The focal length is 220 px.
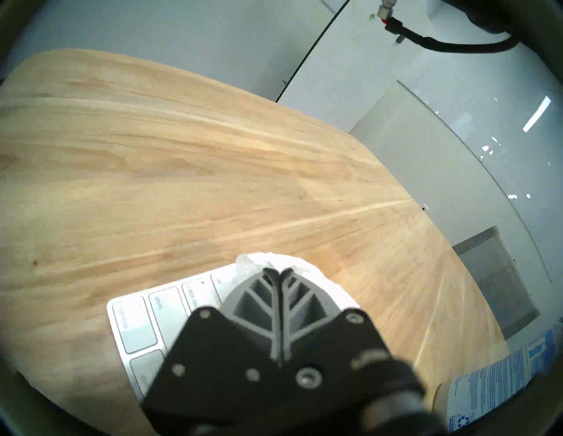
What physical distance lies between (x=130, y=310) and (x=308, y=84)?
196.6cm

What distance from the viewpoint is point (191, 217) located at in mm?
157

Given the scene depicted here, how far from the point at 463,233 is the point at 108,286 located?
8.771ft

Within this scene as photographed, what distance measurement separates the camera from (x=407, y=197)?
674 mm

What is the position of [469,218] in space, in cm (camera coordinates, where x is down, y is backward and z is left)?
(5.5, -186.3, -190.6)

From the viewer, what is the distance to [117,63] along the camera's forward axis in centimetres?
22.0

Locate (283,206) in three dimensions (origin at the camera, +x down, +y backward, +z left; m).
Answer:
(-0.008, -0.234, -0.006)

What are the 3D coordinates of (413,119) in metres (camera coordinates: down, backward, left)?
(-1.026, -2.167, -1.484)

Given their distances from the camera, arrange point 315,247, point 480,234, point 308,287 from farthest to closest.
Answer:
1. point 480,234
2. point 315,247
3. point 308,287

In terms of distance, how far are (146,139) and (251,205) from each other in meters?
0.11

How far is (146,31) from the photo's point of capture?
103.6 centimetres

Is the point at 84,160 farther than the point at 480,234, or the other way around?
the point at 480,234

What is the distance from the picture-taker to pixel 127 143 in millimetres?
161

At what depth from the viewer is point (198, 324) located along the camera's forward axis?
0.226 ft

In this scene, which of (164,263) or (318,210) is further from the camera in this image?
(318,210)

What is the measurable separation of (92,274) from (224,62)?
1781mm

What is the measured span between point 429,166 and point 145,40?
2689 mm

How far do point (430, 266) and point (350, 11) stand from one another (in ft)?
5.72

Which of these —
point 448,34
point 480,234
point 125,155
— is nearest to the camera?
point 125,155

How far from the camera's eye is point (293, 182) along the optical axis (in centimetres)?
28.0

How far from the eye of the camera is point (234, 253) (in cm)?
16.0

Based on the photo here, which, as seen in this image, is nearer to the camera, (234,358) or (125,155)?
(234,358)

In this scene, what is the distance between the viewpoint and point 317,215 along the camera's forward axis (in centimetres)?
26.5
